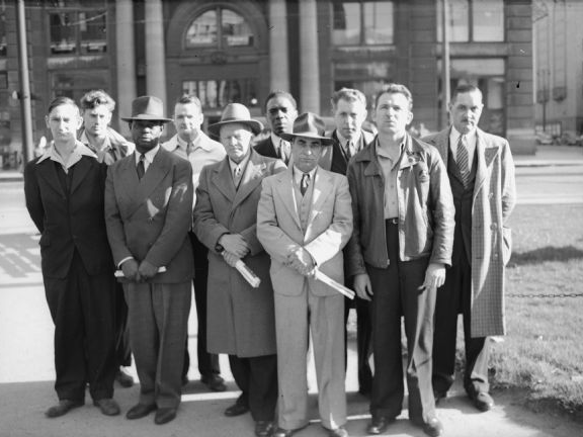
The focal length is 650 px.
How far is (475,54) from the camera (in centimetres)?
3107

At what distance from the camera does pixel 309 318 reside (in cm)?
456

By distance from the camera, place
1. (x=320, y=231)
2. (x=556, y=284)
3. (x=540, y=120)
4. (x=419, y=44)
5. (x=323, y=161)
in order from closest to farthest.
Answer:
(x=320, y=231), (x=323, y=161), (x=556, y=284), (x=419, y=44), (x=540, y=120)

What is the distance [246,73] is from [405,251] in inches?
1110

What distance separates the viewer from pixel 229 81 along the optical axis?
1247 inches

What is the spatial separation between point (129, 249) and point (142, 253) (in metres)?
0.10

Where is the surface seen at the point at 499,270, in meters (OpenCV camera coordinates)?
(1.57, 0.39, 4.89)

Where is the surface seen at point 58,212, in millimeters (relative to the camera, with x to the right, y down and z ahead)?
(-1747, -42, 4836)

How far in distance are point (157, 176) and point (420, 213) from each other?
1941 millimetres

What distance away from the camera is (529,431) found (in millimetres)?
4351

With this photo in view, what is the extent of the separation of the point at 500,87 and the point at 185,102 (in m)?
28.7

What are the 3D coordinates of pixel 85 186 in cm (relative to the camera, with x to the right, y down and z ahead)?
(-156, -24, 490)

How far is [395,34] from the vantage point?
3085 cm

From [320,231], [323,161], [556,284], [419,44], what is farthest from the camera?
[419,44]

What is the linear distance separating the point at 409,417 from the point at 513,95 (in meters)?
29.7

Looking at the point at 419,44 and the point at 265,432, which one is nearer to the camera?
the point at 265,432

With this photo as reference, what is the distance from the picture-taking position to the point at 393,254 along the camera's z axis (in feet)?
14.7

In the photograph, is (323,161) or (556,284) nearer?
(323,161)

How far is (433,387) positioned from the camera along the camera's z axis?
498 centimetres

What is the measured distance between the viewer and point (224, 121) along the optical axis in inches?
186

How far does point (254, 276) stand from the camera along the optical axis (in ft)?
14.8

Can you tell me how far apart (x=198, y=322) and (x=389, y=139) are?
7.41 ft

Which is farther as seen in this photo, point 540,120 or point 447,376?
point 540,120
